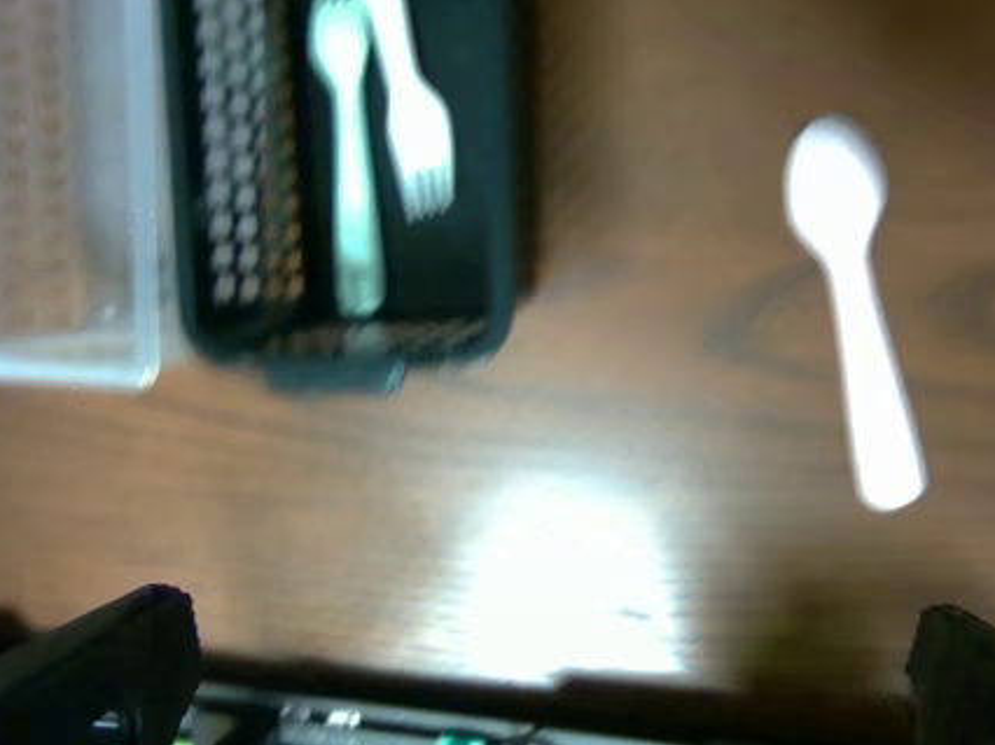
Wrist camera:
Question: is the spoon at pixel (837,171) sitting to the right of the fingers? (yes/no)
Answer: yes

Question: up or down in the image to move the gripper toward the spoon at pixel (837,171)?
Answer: up

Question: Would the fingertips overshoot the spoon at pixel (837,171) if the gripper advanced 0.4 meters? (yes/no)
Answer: yes

